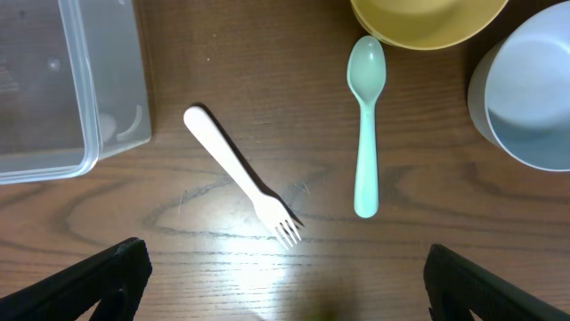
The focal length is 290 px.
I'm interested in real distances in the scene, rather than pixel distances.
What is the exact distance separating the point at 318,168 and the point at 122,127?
16.9 centimetres

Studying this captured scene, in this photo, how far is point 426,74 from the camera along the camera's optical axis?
25.2 cm

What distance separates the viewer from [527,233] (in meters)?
0.271

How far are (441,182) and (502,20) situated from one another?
0.146 metres

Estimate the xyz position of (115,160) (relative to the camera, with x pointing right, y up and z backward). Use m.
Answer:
(-0.163, -0.002, -0.281)

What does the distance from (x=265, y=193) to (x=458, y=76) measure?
0.202 metres

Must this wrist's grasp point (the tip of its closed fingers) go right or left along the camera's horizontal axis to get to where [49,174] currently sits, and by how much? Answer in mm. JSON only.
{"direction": "left", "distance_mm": 146}

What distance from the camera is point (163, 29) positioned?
25.8 cm

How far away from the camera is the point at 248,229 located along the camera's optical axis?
0.940 ft

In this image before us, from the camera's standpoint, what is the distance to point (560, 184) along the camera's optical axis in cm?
26.1

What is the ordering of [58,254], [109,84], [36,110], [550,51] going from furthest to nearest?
1. [58,254]
2. [36,110]
3. [550,51]
4. [109,84]

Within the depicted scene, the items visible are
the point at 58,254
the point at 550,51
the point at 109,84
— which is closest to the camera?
the point at 109,84

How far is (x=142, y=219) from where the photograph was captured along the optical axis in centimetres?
29.0

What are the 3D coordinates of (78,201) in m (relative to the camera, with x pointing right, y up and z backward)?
(-0.207, -0.042, -0.291)

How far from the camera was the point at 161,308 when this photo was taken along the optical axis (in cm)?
30.7

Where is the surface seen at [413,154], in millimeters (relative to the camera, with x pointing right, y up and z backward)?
(121, 4, -265)

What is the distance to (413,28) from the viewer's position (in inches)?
9.40

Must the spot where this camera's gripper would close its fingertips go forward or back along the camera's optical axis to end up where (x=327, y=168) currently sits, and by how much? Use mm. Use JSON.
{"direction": "forward", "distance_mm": 177}

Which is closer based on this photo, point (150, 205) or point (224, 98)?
point (224, 98)

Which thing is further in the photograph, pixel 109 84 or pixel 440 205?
pixel 440 205

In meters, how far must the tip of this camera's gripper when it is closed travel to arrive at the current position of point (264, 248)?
0.202

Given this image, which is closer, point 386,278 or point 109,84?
point 109,84

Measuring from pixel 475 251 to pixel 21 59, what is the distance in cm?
46.7

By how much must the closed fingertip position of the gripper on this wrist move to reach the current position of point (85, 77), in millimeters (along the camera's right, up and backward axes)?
(-121, 85, -81)

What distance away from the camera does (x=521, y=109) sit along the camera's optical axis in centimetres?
25.0

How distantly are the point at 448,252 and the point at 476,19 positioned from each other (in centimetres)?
20.0

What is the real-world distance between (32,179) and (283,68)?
20.0cm
